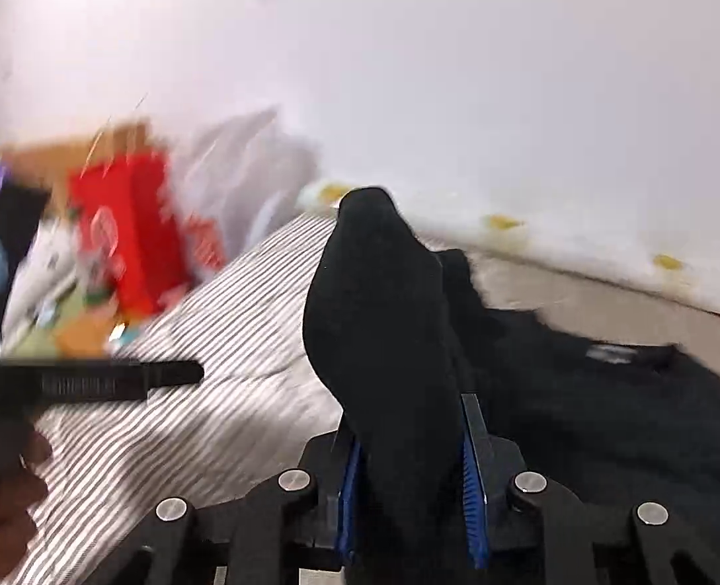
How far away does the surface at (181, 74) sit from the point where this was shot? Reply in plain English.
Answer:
Somewhere near 70.2 cm.
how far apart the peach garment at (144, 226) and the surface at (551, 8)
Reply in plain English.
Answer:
This image doesn't seem to have a peach garment in it.
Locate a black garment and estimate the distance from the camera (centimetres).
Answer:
(669, 445), 23.2 cm
